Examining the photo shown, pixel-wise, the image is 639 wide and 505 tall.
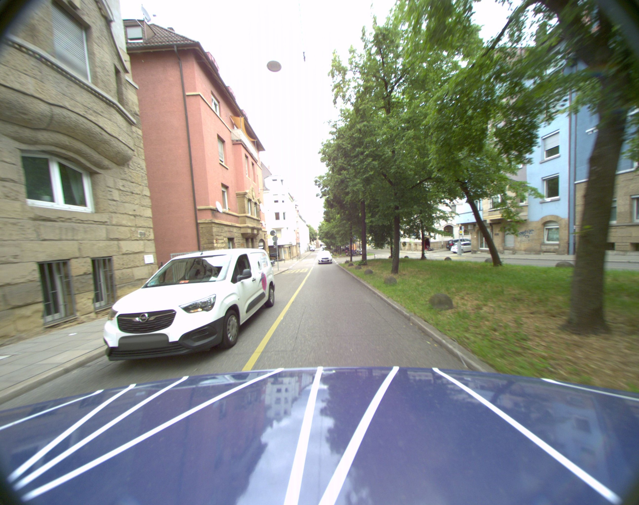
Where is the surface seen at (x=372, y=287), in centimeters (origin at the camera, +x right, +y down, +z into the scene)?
(214, 133, 923)

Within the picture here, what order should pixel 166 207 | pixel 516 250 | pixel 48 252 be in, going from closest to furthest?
pixel 48 252, pixel 166 207, pixel 516 250

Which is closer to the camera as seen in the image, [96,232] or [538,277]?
[96,232]

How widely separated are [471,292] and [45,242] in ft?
35.4

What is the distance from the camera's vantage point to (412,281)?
914 cm

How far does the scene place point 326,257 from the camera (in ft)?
96.5

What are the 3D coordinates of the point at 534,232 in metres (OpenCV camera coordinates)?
(18.54, -1.97, 19.49)

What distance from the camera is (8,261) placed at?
4.60 meters

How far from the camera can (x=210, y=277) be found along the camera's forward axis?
565 cm

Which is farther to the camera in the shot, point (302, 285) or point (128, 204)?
point (302, 285)

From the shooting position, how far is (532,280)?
695cm

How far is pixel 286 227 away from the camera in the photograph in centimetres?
4173

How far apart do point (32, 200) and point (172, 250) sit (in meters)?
8.38

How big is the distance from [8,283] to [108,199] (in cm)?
324

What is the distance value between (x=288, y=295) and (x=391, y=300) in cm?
444

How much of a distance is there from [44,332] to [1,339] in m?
0.76

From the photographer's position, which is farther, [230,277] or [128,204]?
[128,204]

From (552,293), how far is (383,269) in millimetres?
9584

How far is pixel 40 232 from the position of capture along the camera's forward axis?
5161 mm

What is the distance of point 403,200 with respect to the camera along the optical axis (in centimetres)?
972

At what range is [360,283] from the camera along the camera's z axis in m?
11.1

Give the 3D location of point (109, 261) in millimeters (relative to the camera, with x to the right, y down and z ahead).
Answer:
(-6415, 207, 6824)

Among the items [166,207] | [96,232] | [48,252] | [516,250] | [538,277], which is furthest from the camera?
[516,250]
